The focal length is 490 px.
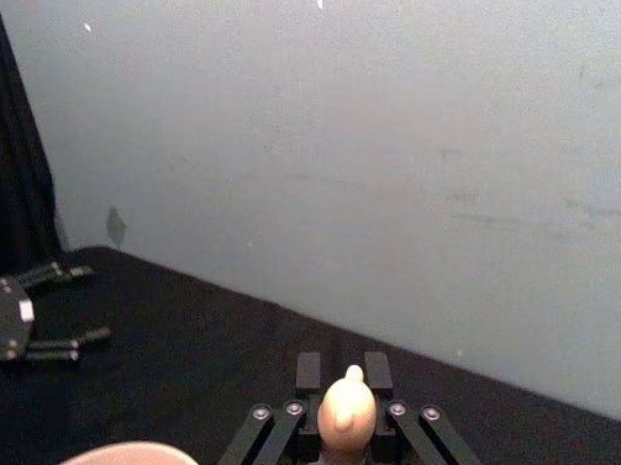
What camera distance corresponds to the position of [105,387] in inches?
20.12

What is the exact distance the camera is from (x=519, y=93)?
0.379m

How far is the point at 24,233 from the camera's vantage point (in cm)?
95.1

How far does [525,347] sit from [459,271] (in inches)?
3.55

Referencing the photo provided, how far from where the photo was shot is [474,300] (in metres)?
0.468

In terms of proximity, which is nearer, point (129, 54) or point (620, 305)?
point (620, 305)

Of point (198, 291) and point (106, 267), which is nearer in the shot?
point (198, 291)

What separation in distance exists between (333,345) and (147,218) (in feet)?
1.329

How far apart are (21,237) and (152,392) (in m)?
0.620

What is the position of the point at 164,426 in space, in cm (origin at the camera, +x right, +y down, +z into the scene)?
(-13.3, 17.7, 45.1)

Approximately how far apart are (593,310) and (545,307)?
3.8cm

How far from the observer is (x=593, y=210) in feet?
1.231

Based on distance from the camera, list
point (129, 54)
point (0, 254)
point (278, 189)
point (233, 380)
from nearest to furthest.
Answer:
point (233, 380) < point (278, 189) < point (129, 54) < point (0, 254)

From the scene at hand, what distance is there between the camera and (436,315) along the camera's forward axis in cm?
50.1

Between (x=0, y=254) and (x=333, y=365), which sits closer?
(x=333, y=365)

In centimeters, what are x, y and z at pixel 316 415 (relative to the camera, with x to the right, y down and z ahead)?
(0.2, 5.0, 13.5)

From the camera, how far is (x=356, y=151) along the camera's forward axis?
1.623 ft

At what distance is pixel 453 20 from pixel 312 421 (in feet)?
1.190

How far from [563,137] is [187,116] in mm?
457

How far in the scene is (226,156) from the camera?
2.027 feet

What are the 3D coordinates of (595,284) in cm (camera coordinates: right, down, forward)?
(23.4, 4.2, 39.3)

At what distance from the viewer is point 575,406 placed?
422mm

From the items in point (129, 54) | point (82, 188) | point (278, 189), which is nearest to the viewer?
point (278, 189)
